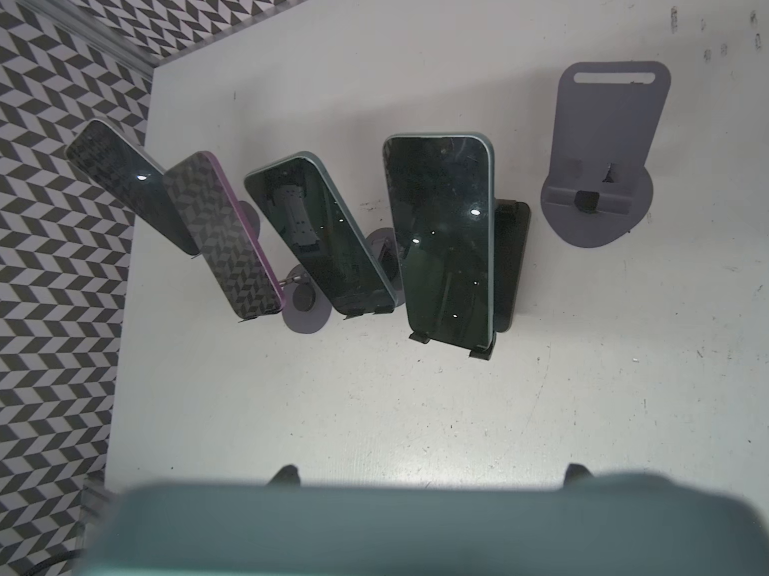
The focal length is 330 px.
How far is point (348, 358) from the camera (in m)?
0.38
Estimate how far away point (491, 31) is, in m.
0.34
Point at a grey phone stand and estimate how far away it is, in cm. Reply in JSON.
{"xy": [608, 138], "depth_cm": 20.9}
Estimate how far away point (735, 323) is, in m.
0.24
